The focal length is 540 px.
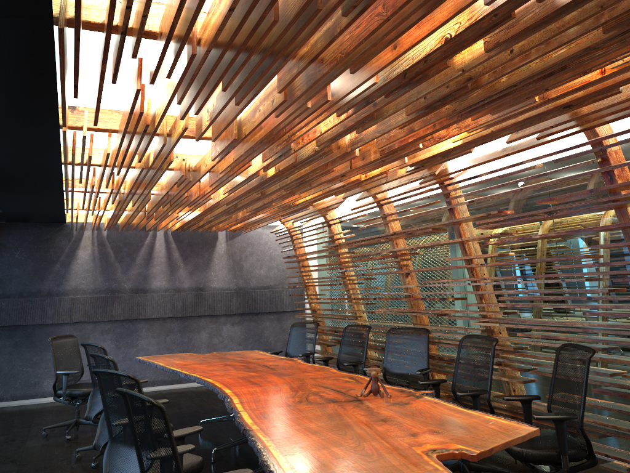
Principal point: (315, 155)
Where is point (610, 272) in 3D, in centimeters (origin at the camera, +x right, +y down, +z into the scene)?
(224, 89, 409)

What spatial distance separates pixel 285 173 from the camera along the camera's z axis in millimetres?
5758

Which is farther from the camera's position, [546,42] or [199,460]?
[199,460]

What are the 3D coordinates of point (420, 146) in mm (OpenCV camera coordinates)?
(945, -77, 4834)

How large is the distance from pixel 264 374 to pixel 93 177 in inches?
114

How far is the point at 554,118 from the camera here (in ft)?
13.9

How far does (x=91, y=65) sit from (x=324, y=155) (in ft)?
7.04

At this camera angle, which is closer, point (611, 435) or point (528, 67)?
point (528, 67)

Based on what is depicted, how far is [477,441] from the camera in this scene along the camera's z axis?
3.14 meters

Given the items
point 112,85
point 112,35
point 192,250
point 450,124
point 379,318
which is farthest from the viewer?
point 192,250

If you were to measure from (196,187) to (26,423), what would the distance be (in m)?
4.35

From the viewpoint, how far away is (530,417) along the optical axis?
14.2ft

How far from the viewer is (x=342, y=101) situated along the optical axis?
3649 mm

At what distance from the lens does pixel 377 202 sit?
7132 millimetres

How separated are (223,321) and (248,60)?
8.86 meters

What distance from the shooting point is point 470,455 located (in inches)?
115

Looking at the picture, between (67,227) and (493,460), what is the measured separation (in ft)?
26.5

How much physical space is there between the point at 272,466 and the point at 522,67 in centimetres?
267

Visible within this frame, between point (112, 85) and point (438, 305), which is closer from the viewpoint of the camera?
point (112, 85)

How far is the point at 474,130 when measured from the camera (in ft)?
14.3

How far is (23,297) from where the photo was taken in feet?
31.1

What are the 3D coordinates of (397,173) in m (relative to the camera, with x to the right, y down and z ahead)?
(0.94, 0.20, 6.15)

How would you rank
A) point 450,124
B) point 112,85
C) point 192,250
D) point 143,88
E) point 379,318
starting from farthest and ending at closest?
point 192,250 > point 379,318 > point 112,85 > point 450,124 > point 143,88
